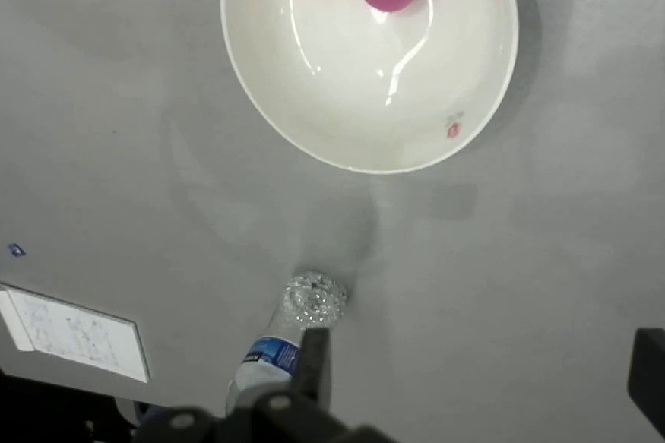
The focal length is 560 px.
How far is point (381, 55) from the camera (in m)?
0.383
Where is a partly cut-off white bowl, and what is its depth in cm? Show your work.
Location: (368, 99)
Endpoints: (242, 87), (507, 87)
Size in pixels = 507 - 242 = 265 px
True size ~ 16.9 cm
Depth = focal length * true size / size in pixels = 560 * 16.9 / 265 = 35.7 cm
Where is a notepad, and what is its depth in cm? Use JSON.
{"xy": [80, 333], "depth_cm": 77.7}
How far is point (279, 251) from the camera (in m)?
0.562
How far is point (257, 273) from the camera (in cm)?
59.3
